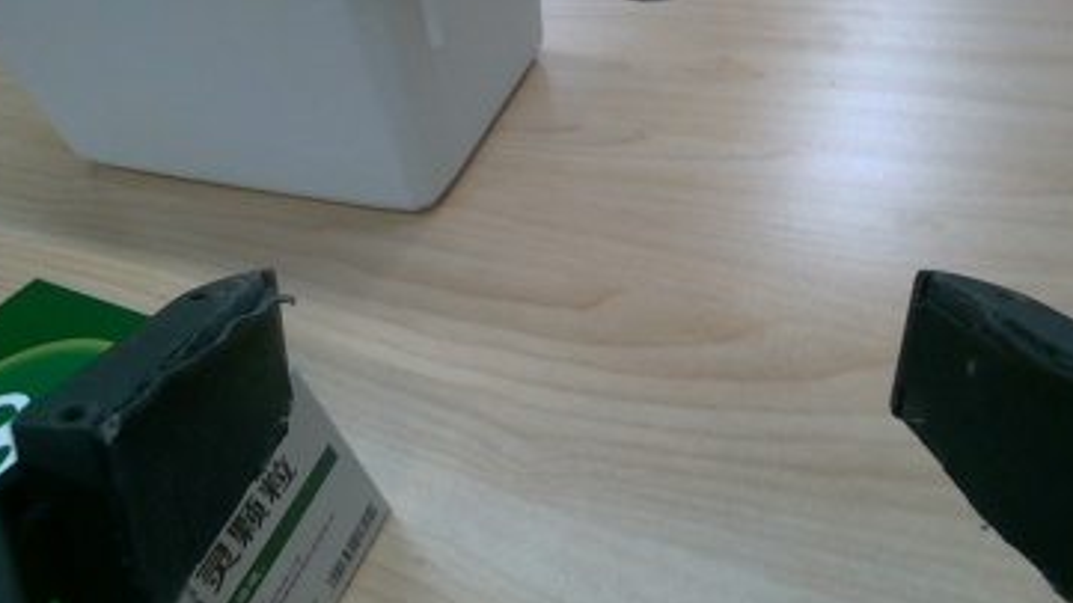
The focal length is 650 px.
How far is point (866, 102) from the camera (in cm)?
30.1
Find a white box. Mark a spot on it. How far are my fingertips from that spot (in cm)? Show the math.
Where the fingertips would meet: pixel (587, 295), depth ≈ 11.2 cm
White box: pixel (277, 46), depth ≈ 22.6 cm
Forward = object depth − fingertip depth = 22.6 − 11.2 = 11.4 cm
Right of the fingertips ≈ -10.0 cm
Down from the fingertips ≈ -8.1 cm
Distance = √(forward² + right² + down²) = √(11.4² + (-10.0)² + (-8.1)²) = 17.2 cm
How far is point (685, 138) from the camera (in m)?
0.296
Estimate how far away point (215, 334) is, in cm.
7.4
